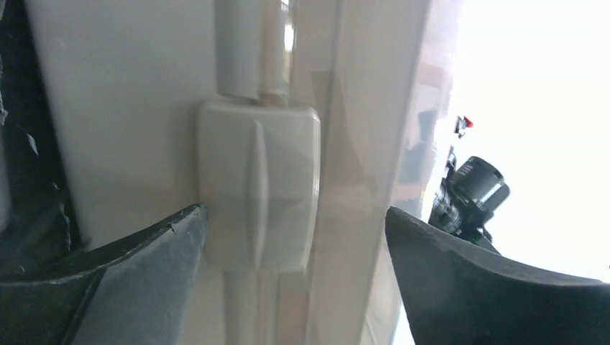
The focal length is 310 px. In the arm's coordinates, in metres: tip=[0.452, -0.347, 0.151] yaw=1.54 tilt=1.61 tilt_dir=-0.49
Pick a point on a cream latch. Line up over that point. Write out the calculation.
Cream latch: pixel (259, 187)
Where the gripper would land: (13, 208)
Gap right in the image ≈ -0.002 m
Gap up in the image ≈ -0.012 m (measured parallel to the ground, though from here the point appears above the landing spot)
Image right, in the arm's axes = (cos(yaw), sin(yaw)) = (cos(1.54), sin(1.54)) = (0.031, 1.000)
Image up, in the arm's axes = (-sin(yaw), cos(yaw)) = (-1.000, 0.031)
Move = gap right · image right + gap up · image up = -0.002 · (0.031, 1.000) + (-0.012) · (-1.000, 0.031) = (0.012, -0.002) m
New position = tip + move = (0.452, -0.347) + (0.012, -0.002) = (0.464, -0.349) m
Length of the move = √(0.012² + (-0.002)²) = 0.012 m
Already lined up (within 0.02 m)? 0.012 < 0.02, so yes
